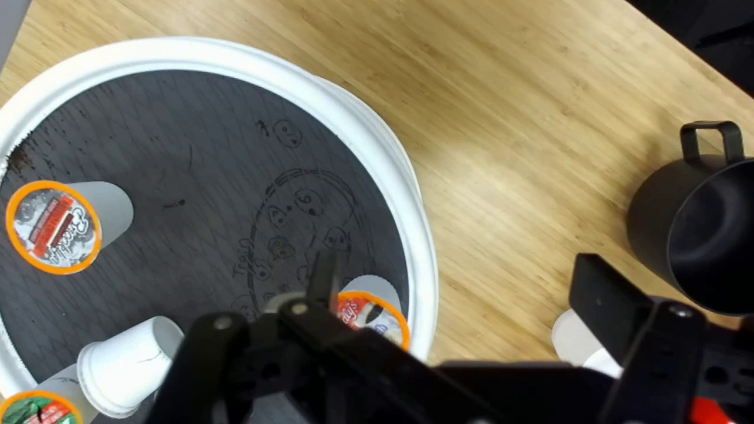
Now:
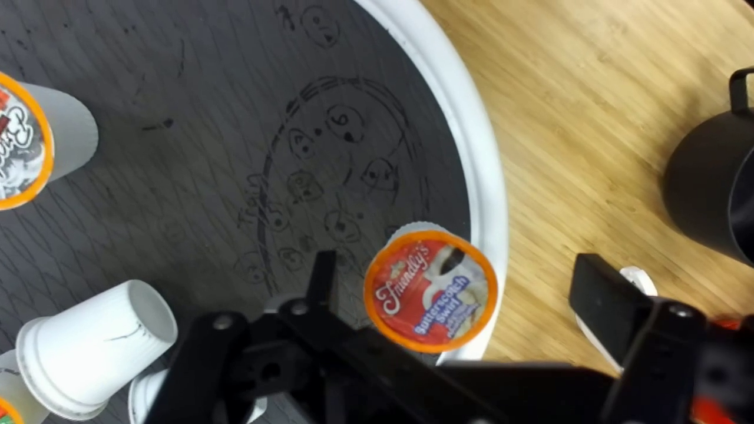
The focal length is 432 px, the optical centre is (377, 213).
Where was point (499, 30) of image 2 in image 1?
[472, 90]
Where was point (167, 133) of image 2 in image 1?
[181, 210]
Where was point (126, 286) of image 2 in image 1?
[152, 321]
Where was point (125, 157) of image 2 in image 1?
[152, 227]
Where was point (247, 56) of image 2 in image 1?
[236, 155]
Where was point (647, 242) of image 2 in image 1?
hidden
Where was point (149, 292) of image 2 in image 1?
[169, 325]
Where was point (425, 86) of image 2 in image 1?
[367, 175]
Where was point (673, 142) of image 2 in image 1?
[636, 183]
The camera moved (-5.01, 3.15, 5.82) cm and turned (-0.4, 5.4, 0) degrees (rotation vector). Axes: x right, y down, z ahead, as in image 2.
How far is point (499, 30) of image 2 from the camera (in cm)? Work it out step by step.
In image 1: (472, 90)
Lens distortion: small
Corrected for the turn = (472, 90) rotated by (0.4, -5.4, 0) degrees = (430, 89)
Disparity in x = 430 − 499 = -69 px
Pixels from centre = 430 − 377 = 53 px
Depth = (focal length × move right − pixels from centre × move ahead) ÷ disparity = (432 × (-5.01) − 53 × 5.82) ÷ (-69) = (-2164.32 − 308.46) ÷ (-69) = -2472.78 ÷ (-69) = 35.8 cm
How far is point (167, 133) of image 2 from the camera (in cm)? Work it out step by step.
In image 1: (181, 210)
Lens distortion: small
Corrected for the turn = (181, 210) rotated by (0.4, -5.4, 0) degrees = (130, 207)
Disparity in y = 207 − 133 = 74 px
Pixels from centre = 207 − 213 = -6 px
Depth = (focal length × move down − pixels from centre × move ahead) ÷ disparity = (432 × 3.15 − (-6) × 5.82) ÷ 74 = (1360.8 − (-34.92)) ÷ 74 = 1395.72 ÷ 74 = 18.9 cm
